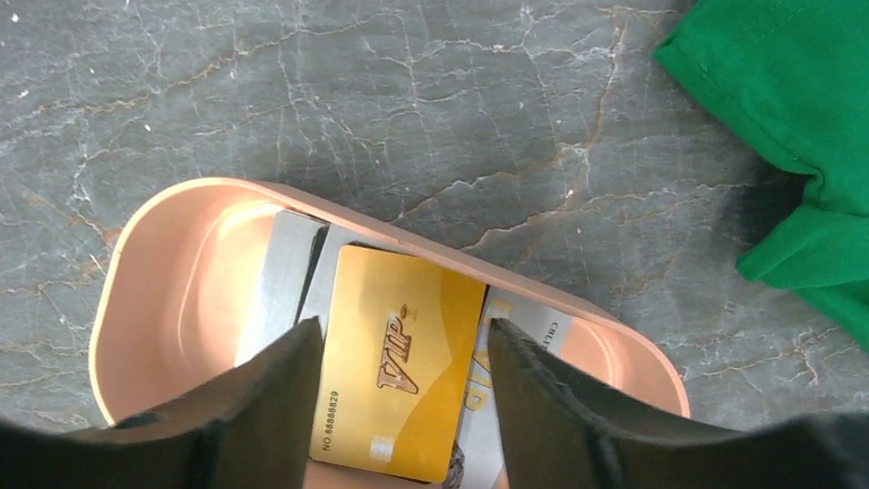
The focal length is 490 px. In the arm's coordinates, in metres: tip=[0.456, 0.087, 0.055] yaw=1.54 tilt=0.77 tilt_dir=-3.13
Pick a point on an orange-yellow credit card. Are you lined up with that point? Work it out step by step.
Orange-yellow credit card: at (396, 340)
Going straight down, the gripper lands at: (408, 309)
Error right in the image ≈ -0.004 m
Error up in the image ≈ -0.012 m
Image right, in the arm's axes = (cos(yaw), sin(yaw)) = (cos(1.54), sin(1.54)) = (0.031, 1.000)
Image up, in the arm's axes = (-sin(yaw), cos(yaw)) = (-1.000, 0.031)
Move = error right × image right + error up × image up = -0.004 × (0.031, 1.000) + (-0.012) × (-1.000, 0.031) = (0.012, -0.004) m
New position = tip + move = (0.456, 0.087) + (0.012, -0.004) = (0.468, 0.083) m
Distance to move = √(0.012² + (-0.004)²) = 0.013 m
Lined up (within 0.02 m)? 0.013 < 0.02, so yes
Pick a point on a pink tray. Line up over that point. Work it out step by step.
Pink tray: at (158, 284)
Going straight down, the gripper lands at: (408, 309)
Error right in the image ≈ -0.089 m
Error up in the image ≈ 0.009 m
Image right, in the arm's axes = (cos(yaw), sin(yaw)) = (cos(1.54), sin(1.54)) = (0.031, 1.000)
Image up, in the arm's axes = (-sin(yaw), cos(yaw)) = (-1.000, 0.031)
Move = error right × image right + error up × image up = -0.089 × (0.031, 1.000) + 0.009 × (-1.000, 0.031) = (-0.012, -0.089) m
New position = tip + move = (0.456, 0.087) + (-0.012, -0.089) = (0.444, -0.002) m
Distance to move = √((-0.012)² + (-0.089)²) = 0.090 m
Lined up before the move (within 0.02 m)? 0.090 ≥ 0.02, so no
